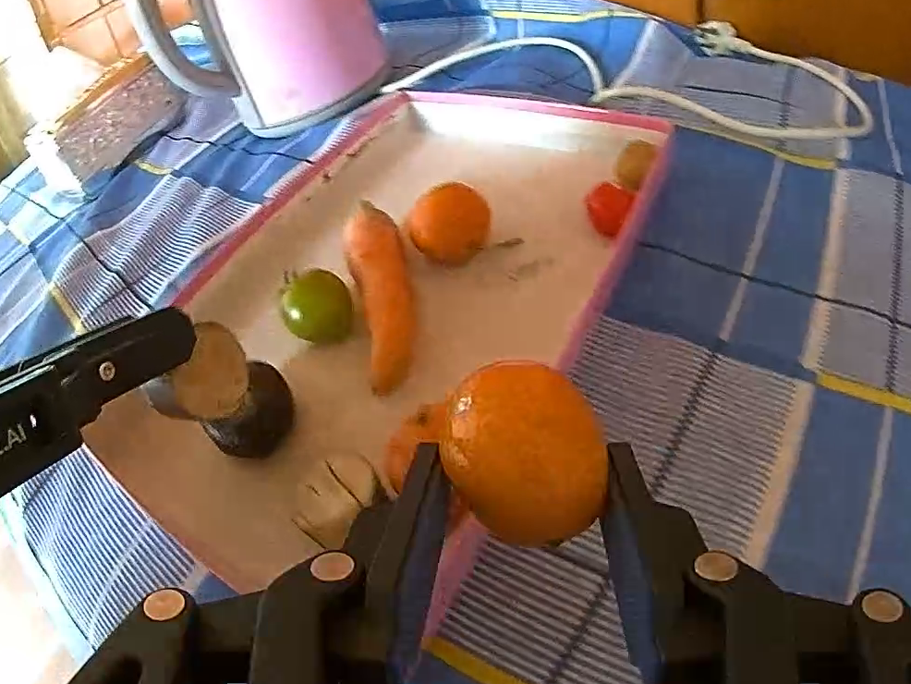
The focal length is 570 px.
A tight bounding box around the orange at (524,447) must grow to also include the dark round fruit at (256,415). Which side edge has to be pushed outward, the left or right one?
left

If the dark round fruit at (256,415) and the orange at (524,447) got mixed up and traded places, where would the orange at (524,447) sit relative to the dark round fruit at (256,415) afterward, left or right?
left

